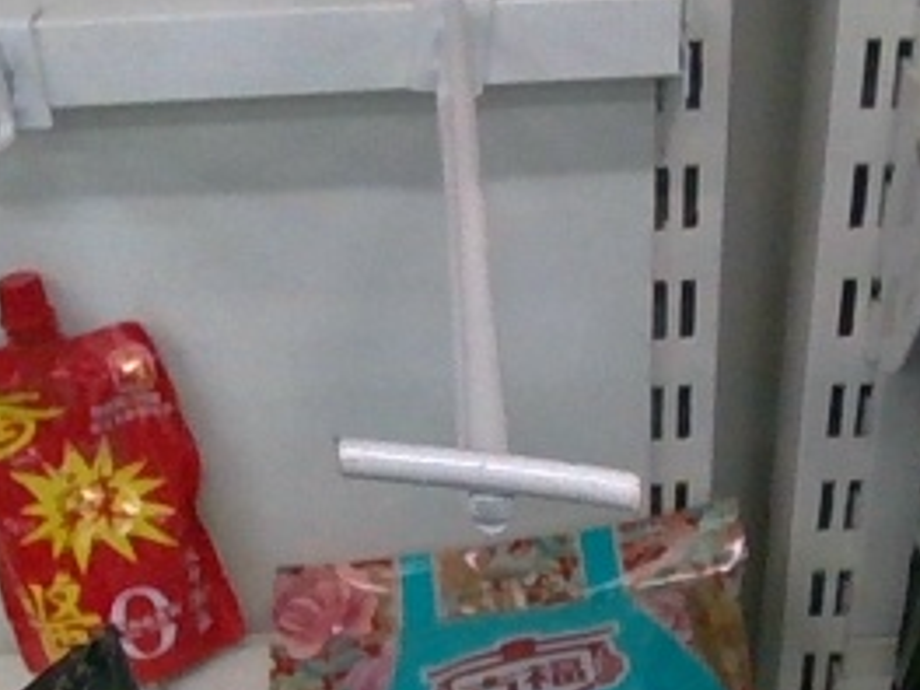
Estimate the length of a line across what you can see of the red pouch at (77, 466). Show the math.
Physical size: about 17.5 cm
Edges: (7, 279), (159, 682)
Size in pixels = sqrt((159 - 7)^2 + (682 - 279)^2) = 431 px
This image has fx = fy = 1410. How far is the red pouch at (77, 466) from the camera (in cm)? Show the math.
Distance = focal length * physical size / size in pixels = 1410 * 17.5 / 431 = 57.3 cm
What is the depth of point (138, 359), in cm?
53.2
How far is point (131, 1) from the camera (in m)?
0.469
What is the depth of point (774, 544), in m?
0.651
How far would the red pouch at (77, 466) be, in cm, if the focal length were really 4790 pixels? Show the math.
Distance = focal length * physical size / size in pixels = 4790 * 17.5 / 431 = 194.5 cm
